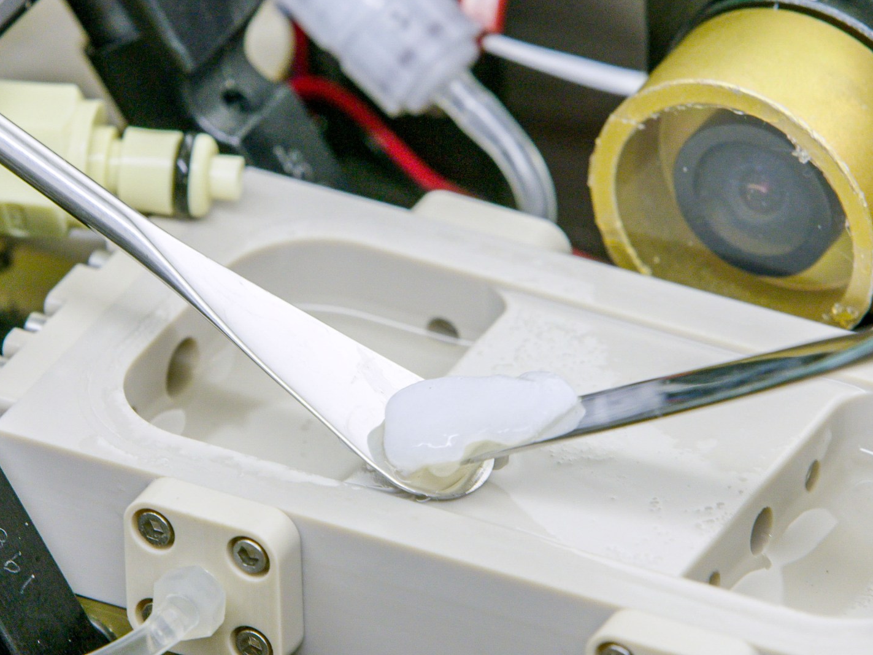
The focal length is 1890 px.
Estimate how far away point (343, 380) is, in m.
0.186
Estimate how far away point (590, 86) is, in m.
0.252
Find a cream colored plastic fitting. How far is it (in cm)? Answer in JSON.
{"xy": [69, 137], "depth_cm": 22.0}
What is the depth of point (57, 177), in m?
0.189
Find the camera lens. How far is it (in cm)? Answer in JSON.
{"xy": [755, 197], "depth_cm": 20.7}
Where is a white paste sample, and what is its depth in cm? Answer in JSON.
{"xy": [473, 417], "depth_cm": 17.8}
